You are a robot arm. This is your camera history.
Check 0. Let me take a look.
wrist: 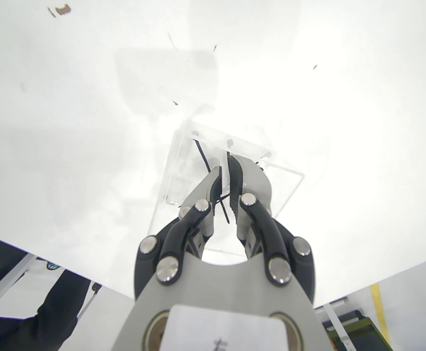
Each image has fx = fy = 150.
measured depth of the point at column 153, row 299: 50 mm
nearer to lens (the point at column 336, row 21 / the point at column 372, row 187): the point at column 336, row 21
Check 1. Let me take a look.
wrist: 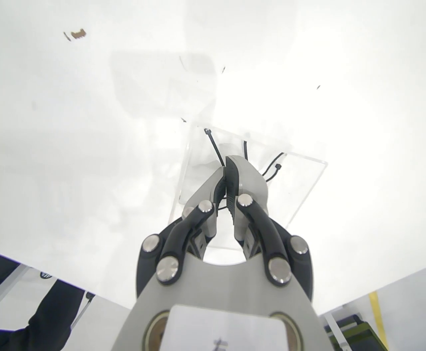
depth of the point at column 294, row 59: 109 mm
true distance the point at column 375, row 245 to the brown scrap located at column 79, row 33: 395 mm
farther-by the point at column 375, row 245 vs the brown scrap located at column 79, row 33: 131 mm
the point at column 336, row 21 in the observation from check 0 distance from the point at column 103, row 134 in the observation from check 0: 192 mm
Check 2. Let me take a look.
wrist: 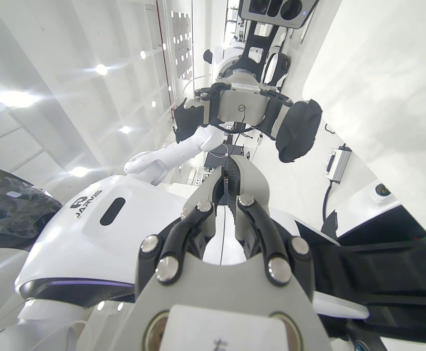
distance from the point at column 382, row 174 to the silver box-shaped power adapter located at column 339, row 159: 1028 mm
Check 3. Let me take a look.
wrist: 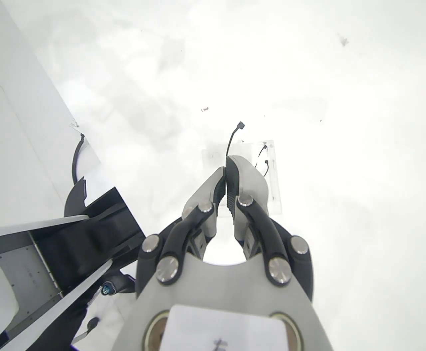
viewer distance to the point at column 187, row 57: 234 mm
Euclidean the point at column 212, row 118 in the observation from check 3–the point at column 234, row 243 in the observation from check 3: 202 mm
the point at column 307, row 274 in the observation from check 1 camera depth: 59 mm
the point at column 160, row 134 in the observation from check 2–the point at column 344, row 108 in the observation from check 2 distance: 7265 mm
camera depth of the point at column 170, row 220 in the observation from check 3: 254 mm
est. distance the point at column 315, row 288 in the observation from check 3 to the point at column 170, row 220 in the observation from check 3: 247 mm
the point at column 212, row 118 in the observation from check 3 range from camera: 232 mm
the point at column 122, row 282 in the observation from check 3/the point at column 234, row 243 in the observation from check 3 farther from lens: the point at column 122, row 282 in the observation from check 3
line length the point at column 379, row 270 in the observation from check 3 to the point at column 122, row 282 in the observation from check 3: 854 mm
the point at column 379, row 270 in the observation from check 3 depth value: 203 mm
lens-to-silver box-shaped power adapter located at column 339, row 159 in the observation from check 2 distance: 1113 mm
